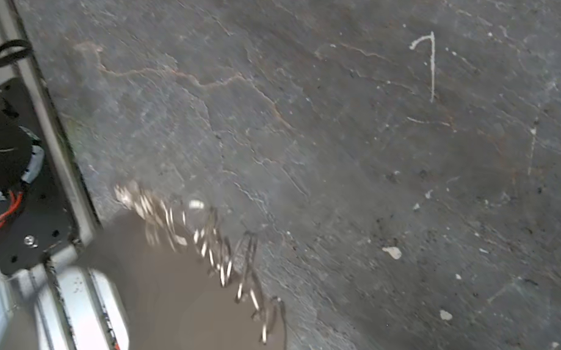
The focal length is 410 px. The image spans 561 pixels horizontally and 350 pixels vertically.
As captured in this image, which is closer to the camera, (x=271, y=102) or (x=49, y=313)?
(x=49, y=313)

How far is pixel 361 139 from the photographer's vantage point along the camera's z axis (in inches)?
13.84

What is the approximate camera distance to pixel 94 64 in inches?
16.75

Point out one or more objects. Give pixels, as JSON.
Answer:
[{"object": "flat grey fob", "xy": [187, 325]}]

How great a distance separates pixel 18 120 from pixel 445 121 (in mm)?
396

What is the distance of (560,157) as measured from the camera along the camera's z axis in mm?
326

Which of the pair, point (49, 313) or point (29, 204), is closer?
point (49, 313)

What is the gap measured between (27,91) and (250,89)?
0.771 ft

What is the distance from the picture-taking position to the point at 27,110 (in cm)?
39.7

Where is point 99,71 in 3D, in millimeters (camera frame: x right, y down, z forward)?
(-189, -100, 420)

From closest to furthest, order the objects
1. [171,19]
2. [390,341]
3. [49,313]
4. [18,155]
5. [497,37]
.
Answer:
[390,341] → [49,313] → [18,155] → [497,37] → [171,19]

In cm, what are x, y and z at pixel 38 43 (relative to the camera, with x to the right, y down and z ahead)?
(-27.3, -13.7, 45.0)

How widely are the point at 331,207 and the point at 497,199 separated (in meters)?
0.120

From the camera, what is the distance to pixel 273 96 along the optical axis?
38.0cm

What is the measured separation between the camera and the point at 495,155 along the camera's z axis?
0.332m

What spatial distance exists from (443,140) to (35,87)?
39.6cm

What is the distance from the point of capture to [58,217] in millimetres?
339

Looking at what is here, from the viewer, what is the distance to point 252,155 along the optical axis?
0.356 metres
